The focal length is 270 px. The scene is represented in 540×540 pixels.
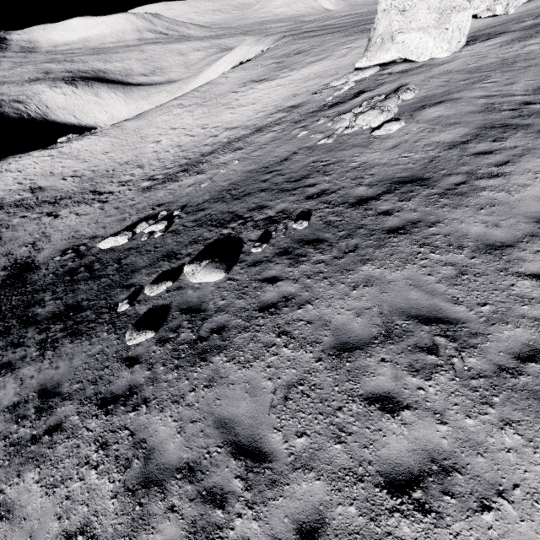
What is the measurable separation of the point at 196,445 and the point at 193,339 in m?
2.49

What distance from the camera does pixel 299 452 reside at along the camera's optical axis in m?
4.20

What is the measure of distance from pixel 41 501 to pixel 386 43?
93.1 feet

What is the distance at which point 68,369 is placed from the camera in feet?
24.6

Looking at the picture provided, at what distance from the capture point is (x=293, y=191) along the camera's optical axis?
460 inches

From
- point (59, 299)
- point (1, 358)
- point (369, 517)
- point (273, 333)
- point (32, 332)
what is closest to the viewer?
point (369, 517)

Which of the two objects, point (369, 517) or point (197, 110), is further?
point (197, 110)

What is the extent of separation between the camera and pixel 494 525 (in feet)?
10.2

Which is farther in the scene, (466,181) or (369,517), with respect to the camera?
(466,181)

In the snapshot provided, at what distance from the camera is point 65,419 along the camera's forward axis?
20.0ft

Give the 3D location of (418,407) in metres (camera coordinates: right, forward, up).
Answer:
(2.29, 4.17, -2.13)

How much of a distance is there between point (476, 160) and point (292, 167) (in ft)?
25.9

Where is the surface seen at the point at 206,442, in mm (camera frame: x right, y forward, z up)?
(-1114, 4723, -3018)

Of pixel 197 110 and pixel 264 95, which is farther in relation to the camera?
pixel 197 110

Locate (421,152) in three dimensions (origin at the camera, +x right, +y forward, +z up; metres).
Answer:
(5.80, 10.34, 4.51)

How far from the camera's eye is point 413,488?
3.52 m

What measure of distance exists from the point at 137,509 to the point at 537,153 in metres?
12.9

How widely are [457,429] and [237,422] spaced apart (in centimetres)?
343

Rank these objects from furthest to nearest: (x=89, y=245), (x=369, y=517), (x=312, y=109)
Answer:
(x=312, y=109)
(x=89, y=245)
(x=369, y=517)

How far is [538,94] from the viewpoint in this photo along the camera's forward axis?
35.7 feet

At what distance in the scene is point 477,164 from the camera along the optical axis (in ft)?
28.1

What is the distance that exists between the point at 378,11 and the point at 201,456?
29335 mm

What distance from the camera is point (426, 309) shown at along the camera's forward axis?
213 inches
